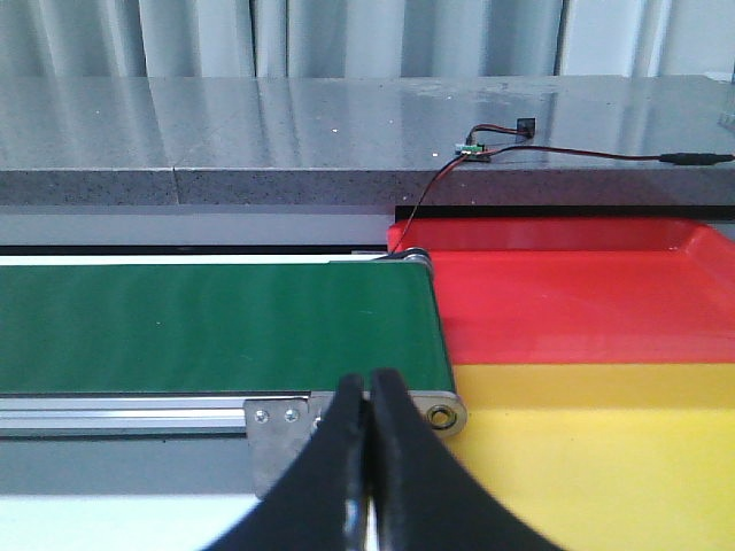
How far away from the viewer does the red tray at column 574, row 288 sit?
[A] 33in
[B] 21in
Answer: [B] 21in
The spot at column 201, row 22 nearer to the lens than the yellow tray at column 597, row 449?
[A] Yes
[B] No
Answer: [B] No
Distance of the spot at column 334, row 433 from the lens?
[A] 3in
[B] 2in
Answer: [A] 3in
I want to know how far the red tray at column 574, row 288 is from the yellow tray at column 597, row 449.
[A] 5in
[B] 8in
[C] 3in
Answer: [B] 8in
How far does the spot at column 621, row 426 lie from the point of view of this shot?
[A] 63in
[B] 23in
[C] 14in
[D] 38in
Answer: [C] 14in
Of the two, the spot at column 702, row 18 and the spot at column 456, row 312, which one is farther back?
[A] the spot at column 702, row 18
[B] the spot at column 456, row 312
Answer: [A] the spot at column 702, row 18
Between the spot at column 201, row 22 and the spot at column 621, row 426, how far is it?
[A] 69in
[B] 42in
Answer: [B] 42in
